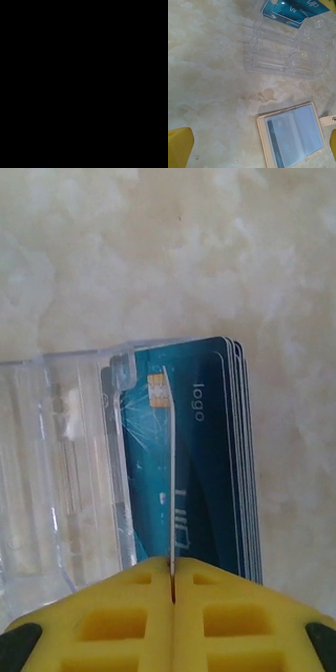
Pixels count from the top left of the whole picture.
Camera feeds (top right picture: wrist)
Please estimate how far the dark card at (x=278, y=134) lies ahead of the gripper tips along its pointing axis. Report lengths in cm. Still 12.0 cm.
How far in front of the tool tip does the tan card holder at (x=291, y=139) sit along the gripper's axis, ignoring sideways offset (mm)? Looks like 124 mm.
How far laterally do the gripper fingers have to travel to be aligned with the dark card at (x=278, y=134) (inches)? Close to 1.3 in right.
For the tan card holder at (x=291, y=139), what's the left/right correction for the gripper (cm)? About 5.7 cm right.
